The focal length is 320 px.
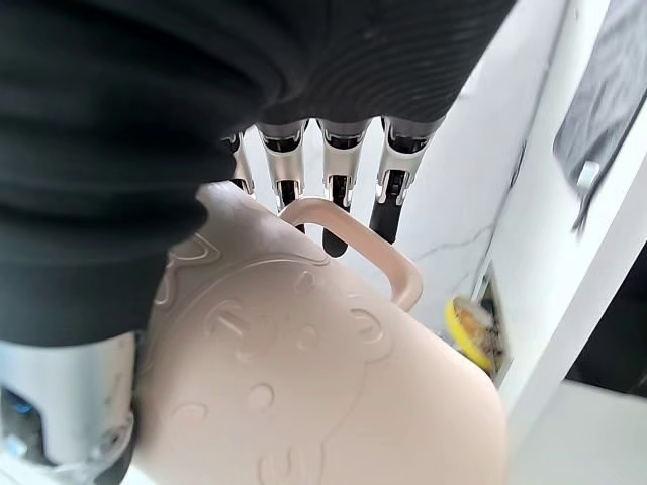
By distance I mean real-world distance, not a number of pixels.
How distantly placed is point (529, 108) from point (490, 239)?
0.354 m

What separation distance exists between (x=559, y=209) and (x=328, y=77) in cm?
59.3

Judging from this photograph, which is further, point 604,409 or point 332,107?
point 604,409

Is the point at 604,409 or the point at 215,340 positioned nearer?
the point at 215,340

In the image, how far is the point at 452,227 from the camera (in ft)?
3.195

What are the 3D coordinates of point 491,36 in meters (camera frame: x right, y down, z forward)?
(0.039, -0.048, 0.069)

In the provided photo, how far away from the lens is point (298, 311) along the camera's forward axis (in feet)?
0.278

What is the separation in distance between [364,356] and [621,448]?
70.6cm

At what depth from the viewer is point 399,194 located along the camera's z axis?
15.8 cm

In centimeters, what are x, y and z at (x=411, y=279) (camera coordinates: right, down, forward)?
(4.0, 0.8, 12.3)

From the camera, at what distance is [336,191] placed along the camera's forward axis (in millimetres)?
155

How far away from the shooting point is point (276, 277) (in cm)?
8.7

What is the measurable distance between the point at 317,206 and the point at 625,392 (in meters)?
0.620

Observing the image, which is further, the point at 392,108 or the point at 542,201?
the point at 542,201

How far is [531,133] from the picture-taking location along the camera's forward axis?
781 mm

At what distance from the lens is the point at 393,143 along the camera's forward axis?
128 millimetres

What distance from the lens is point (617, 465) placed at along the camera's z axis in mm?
521

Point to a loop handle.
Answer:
(349, 236)
